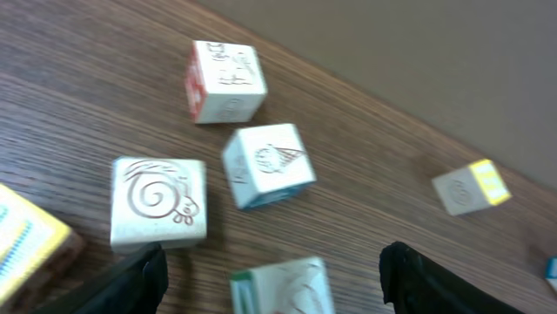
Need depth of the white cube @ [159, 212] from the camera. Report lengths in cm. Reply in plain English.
The z-distance from the camera to the white cube @ [159, 212] is 10.0 centimetres.
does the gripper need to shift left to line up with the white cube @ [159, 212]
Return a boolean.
True
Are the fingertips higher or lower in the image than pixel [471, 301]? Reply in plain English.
The fingertips are higher in the image.
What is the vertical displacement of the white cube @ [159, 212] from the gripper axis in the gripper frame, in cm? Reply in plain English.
On the wrist cam picture, the white cube @ [159, 212] is away from where the fingers aim, vertically, by 1.1 centimetres up.
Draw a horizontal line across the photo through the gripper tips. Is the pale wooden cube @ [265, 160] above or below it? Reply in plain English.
The pale wooden cube @ [265, 160] appears above the gripper tips in the photo.
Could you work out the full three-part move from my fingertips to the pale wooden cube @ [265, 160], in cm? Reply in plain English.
The arm brings its fingertips to the pale wooden cube @ [265, 160] by translating the gripper 0.5 centimetres left, 1.5 centimetres up and 4.3 centimetres forward.
